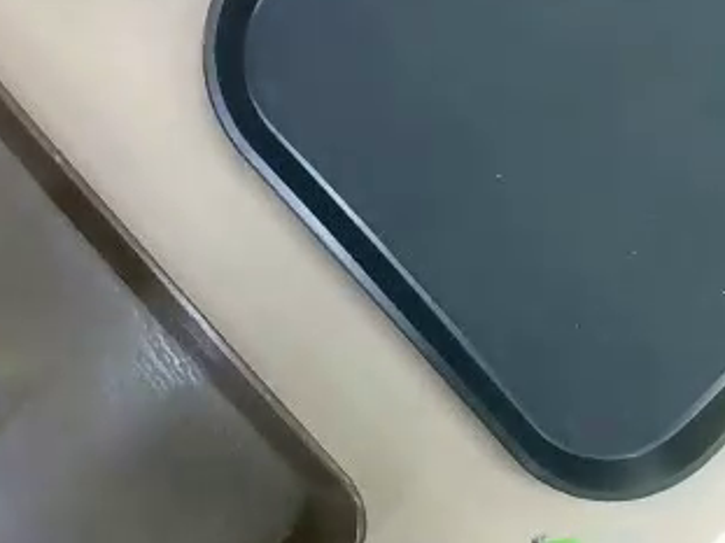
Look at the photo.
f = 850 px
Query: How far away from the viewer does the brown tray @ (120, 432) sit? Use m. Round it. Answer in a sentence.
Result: Looking through the camera, the brown tray @ (120, 432) is about 0.31 meters away.
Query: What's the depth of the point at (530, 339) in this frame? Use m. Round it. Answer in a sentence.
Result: Seen from the camera, the point at (530, 339) lies at a depth of 0.32 meters.
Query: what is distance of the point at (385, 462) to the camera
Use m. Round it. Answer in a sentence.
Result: The point at (385, 462) is at a depth of 0.32 meters.
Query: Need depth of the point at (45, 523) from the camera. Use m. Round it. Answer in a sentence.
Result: The camera's distance to the point at (45, 523) comes out to 0.31 meters.
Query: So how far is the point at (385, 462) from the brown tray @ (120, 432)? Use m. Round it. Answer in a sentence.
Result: As the crow flies, the point at (385, 462) to the brown tray @ (120, 432) is 0.10 meters.
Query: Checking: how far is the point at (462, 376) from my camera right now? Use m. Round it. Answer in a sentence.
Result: The estimated depth of the point at (462, 376) from the camera is 0.32 meters.
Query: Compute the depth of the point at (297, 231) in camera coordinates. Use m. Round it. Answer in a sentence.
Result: Looking through the camera, the point at (297, 231) is about 0.31 meters away.
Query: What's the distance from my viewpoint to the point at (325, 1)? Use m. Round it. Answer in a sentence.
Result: The depth of the point at (325, 1) is 0.31 meters.
